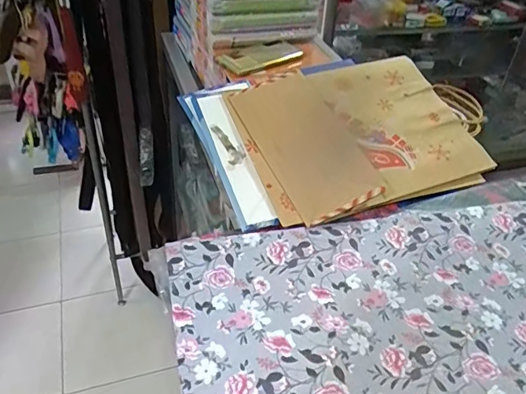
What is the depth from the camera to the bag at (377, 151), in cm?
71.9
